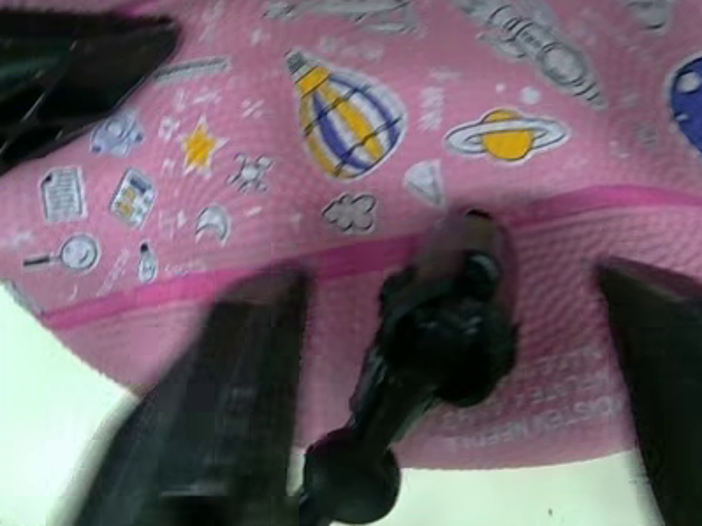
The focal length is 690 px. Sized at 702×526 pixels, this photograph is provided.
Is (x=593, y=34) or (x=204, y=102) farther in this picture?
(x=204, y=102)

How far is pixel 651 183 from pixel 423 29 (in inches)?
1.81

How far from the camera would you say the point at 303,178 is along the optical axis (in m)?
0.13

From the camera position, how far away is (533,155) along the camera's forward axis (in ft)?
0.39

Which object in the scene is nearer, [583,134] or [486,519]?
[583,134]

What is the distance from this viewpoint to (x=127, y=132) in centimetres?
13.2

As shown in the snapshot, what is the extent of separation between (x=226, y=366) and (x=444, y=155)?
0.07 m

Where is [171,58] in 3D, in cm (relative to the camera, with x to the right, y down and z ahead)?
(-3.3, -3.8, 12.8)

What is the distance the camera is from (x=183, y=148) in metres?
0.13

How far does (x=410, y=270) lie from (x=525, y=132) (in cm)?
3.7

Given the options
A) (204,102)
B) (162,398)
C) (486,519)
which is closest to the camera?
(162,398)

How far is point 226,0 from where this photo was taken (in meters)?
0.12

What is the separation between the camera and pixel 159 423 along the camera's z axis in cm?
6.6

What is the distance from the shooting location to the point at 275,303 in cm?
8.4

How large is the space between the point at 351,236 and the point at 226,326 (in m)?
0.06

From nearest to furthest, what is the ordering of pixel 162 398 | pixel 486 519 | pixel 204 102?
pixel 162 398
pixel 204 102
pixel 486 519

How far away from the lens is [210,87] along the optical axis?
12.8cm

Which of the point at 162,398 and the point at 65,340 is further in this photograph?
the point at 65,340

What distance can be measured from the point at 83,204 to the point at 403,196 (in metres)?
0.06

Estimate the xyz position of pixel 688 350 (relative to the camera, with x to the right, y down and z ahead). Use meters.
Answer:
(0.036, 0.009, 0.072)

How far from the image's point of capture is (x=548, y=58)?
109mm

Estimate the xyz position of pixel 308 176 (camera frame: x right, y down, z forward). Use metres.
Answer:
(-0.008, -0.016, 0.130)
